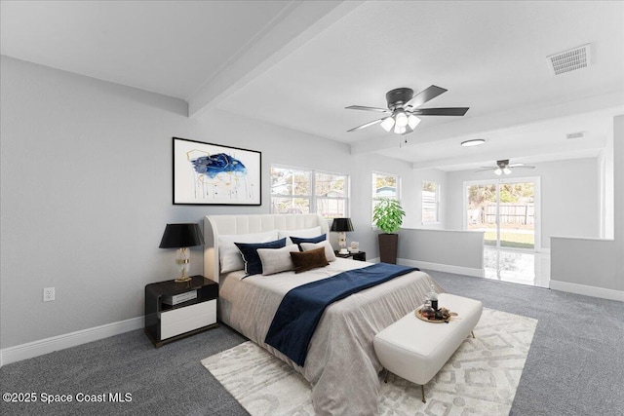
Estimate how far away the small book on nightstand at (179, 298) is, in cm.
280.3
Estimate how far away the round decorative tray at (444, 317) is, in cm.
229.9
